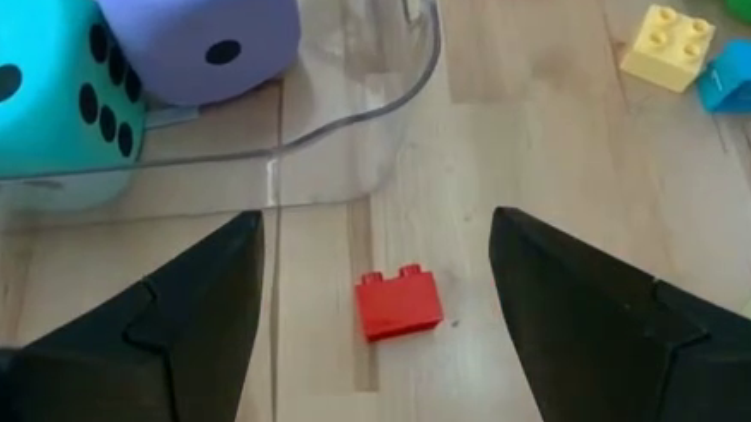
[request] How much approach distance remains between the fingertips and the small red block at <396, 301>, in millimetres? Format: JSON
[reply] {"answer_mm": 85}
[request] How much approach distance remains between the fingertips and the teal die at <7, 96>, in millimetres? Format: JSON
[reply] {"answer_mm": 102}
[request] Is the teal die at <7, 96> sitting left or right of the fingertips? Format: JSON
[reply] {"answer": "left"}
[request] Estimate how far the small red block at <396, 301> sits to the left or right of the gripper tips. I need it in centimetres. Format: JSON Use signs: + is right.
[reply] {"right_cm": 1.6}
